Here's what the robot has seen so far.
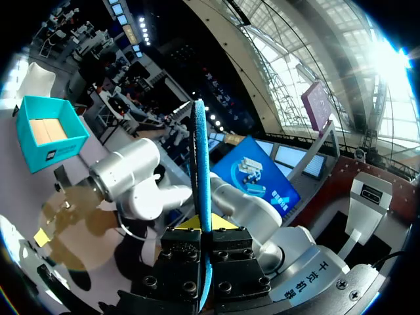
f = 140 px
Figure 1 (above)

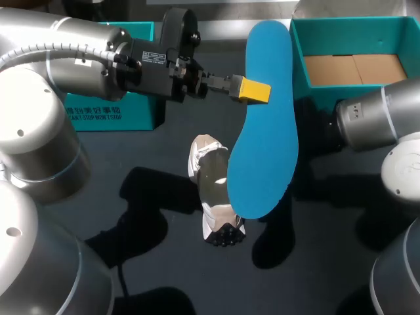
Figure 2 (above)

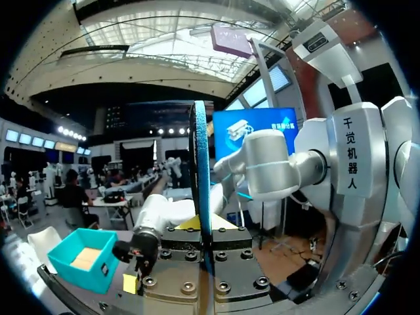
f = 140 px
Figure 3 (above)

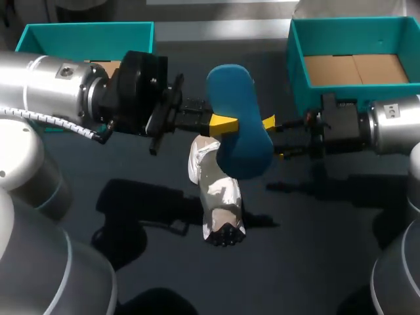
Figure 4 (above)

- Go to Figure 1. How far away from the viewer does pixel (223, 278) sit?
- about 0.05m
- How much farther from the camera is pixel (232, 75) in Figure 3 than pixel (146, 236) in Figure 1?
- 4.01m
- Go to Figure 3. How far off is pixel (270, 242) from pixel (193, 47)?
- about 5.46m
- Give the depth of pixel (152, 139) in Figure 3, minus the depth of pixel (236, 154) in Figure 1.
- 3.02m
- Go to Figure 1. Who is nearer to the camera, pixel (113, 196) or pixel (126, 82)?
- pixel (113, 196)
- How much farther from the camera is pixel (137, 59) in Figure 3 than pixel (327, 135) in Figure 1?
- 1.61m
